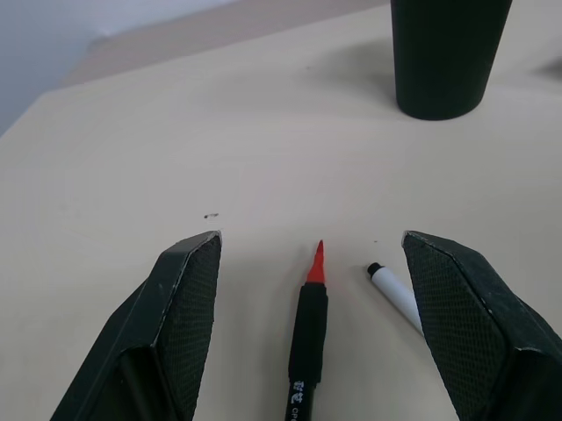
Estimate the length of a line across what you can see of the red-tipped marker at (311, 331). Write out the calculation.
Actual size ~ 1.4 cm
Edges: (293, 329), (325, 333)
Apparent size = sqrt((325 - 293)**2 + (333 - 329)**2) = 32 px
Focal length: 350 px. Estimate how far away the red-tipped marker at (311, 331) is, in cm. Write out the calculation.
Distance = focal length * actual size / apparent size = 350 * 1.4 / 32 = 15.3 cm
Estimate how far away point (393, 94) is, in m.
0.274
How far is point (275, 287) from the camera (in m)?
0.175
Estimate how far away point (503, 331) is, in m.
0.060
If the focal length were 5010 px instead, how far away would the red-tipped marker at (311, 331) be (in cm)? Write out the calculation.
Distance = focal length * actual size / apparent size = 5010 * 1.4 / 32 = 219.2 cm
